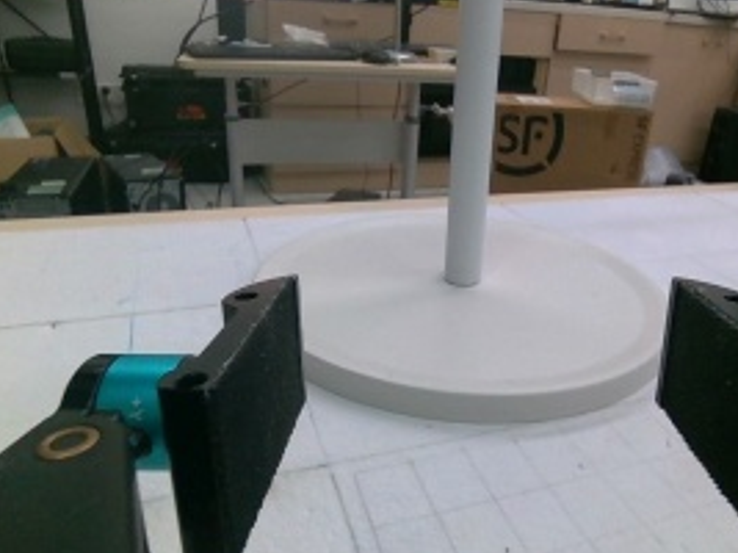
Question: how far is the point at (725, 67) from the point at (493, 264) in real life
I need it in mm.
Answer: That's roughly 3352 mm.

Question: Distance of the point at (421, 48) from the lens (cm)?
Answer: 188.0 cm from the camera.

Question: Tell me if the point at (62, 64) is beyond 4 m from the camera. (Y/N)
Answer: N.

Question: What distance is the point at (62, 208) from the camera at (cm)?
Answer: The camera is 141.7 cm from the point at (62, 208).

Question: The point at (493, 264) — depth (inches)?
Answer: Estimated at 13.0 in.

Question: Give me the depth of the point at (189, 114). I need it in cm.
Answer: Depth: 266.4 cm.

